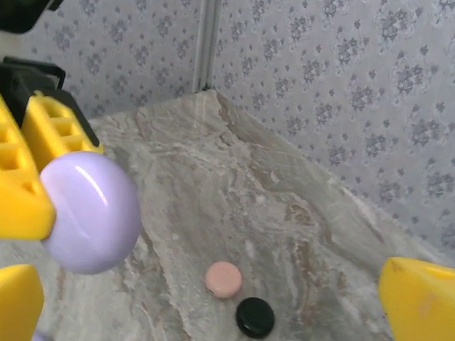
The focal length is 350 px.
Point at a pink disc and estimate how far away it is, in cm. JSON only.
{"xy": [224, 279], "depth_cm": 45.6}
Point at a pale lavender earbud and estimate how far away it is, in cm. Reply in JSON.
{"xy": [96, 230], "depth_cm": 12.5}
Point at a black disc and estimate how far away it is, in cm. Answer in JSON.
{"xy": [255, 319], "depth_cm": 41.5}
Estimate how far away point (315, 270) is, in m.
0.505
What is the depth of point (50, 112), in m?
0.169
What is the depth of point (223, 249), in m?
0.515
